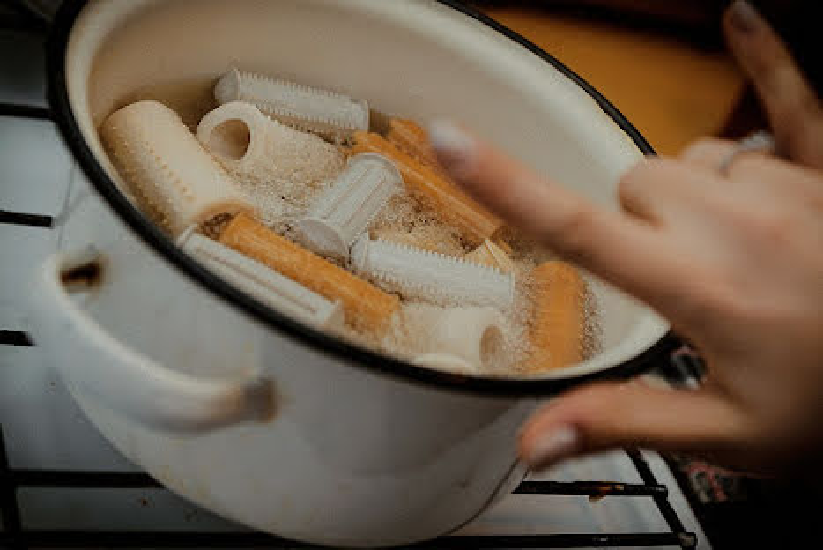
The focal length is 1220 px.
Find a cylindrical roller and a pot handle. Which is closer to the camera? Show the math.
Cylindrical roller: at (312, 274), depth ≈ 43.6 cm
Pot handle: at (133, 367), depth ≈ 35.2 cm
Comparison: 35.2 < 43.6
Answer: pot handle
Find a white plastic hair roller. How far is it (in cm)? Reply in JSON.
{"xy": [263, 282], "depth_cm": 40.4}
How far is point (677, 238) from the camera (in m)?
0.34
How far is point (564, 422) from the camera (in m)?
0.34
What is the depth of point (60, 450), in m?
0.46
